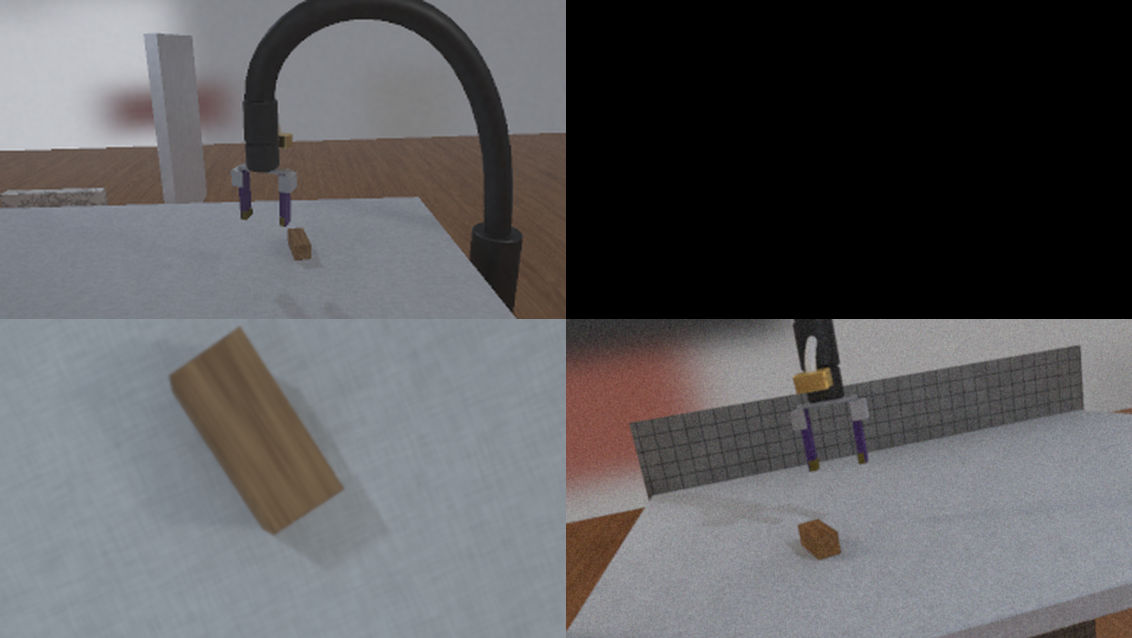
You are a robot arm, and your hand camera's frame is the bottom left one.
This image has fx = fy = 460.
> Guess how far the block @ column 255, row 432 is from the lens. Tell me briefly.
18.0 cm, roughly.
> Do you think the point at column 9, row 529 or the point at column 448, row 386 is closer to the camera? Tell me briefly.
Going with the point at column 9, row 529.
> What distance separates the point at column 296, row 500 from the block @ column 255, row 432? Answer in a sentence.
I get 3.0 cm.
